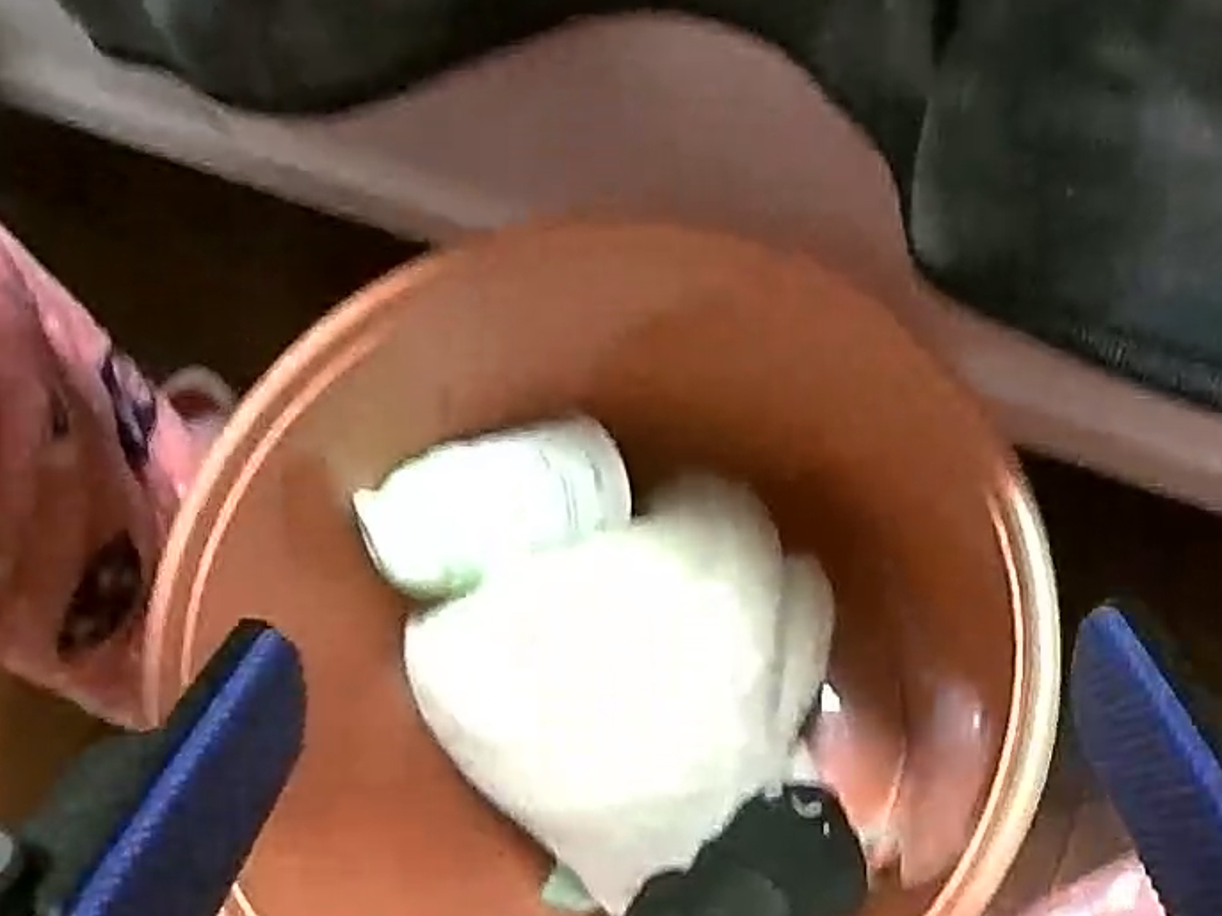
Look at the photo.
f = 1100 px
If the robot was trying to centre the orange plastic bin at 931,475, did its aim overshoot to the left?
yes
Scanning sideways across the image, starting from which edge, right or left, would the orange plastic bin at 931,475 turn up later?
left
